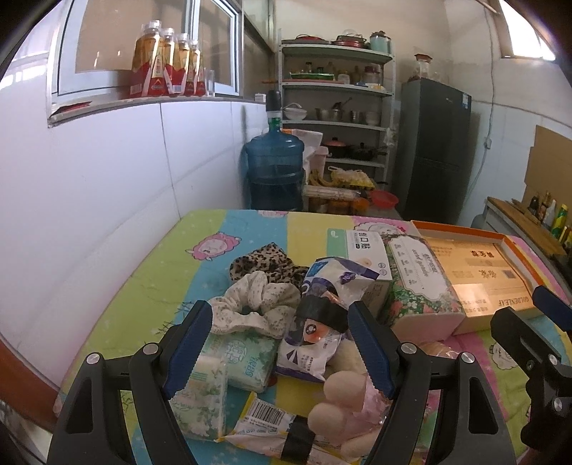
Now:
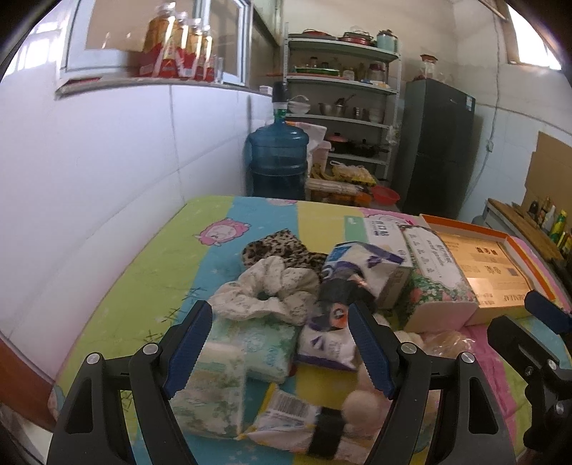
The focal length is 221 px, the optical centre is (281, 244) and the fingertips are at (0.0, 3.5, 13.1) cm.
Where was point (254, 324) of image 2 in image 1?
[236, 337]
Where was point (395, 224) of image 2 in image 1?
[379, 235]
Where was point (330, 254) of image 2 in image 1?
[309, 270]
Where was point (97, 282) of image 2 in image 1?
[99, 296]
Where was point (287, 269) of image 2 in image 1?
[269, 284]
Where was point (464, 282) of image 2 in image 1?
[449, 292]
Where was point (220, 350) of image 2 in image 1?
[203, 361]
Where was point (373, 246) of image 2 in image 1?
[349, 261]
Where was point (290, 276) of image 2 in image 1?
[270, 291]
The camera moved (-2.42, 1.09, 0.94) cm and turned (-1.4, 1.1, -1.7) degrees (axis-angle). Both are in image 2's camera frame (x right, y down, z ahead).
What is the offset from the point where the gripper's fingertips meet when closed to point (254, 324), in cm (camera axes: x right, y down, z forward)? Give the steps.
Match in image 1: (236, 337)
Lens distortion: too large to triangulate
Estimated depth ~ 17.7 cm
Right of the camera ~ -2.3 cm
Down from the camera ~ 6.7 cm
From the fingertips = (right, down, depth) - fingertips = (-2.3, 6.7, 17.7) - (0.0, 3.5, 13.1) = (-2.3, 3.2, 4.6) cm
Would closing now pinch that exact spot? no
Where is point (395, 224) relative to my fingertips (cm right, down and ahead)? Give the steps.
Match in image 1: (379, 235)
Lens distortion: too large to triangulate
Estimated depth ~ 23.9 cm
Right of the camera ~ 13.6 cm
Down from the camera ~ -2.4 cm
From the fingertips = (right, down, depth) - fingertips = (13.6, -2.4, 23.9) - (0.0, 3.5, 13.1) = (13.6, -5.9, 10.8) cm
Would closing now pinch that exact spot? no
